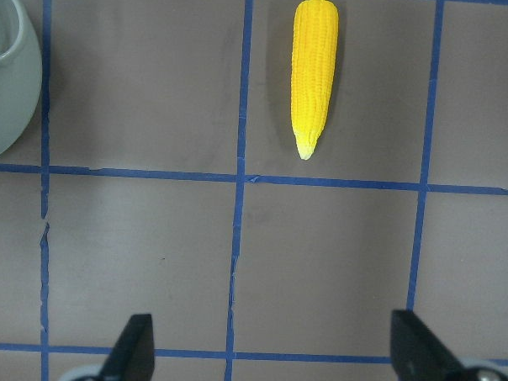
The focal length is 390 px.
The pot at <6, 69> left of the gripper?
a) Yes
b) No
a)
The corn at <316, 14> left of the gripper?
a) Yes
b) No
b)
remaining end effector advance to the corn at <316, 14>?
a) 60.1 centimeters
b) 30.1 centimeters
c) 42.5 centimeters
b)
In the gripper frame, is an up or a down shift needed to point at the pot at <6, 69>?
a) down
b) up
b)
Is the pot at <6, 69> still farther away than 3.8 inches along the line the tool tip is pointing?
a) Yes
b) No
a)
